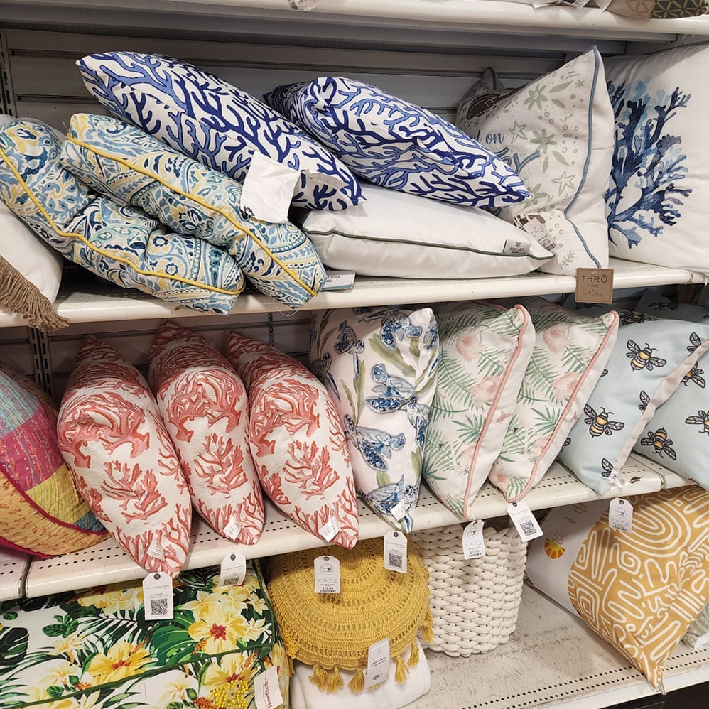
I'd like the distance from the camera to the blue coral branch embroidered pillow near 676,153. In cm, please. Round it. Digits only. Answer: 131
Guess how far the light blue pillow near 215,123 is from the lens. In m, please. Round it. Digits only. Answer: 1.04
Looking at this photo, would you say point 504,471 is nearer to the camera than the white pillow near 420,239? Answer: No
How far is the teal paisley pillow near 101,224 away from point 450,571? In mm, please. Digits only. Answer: 1022
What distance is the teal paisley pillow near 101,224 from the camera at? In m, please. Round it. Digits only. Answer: 1.02
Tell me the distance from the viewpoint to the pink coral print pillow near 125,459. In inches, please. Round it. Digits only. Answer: 44
